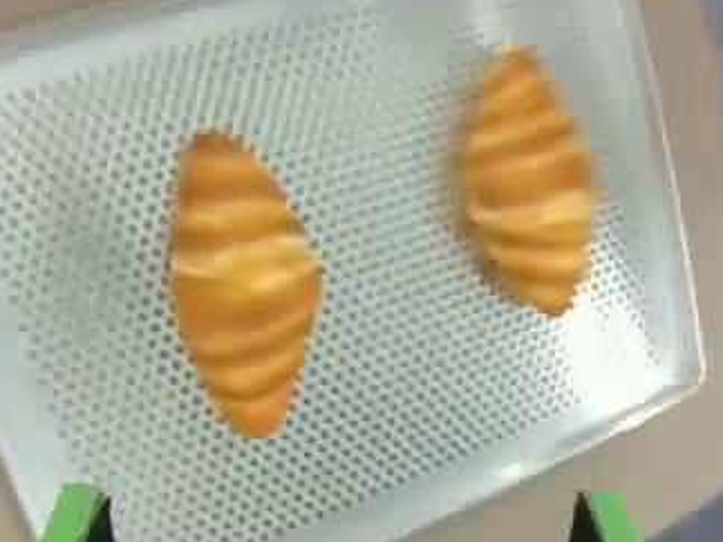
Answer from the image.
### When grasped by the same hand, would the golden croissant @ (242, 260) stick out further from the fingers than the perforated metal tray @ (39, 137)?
no

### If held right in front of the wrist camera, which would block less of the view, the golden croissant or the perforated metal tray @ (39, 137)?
the golden croissant

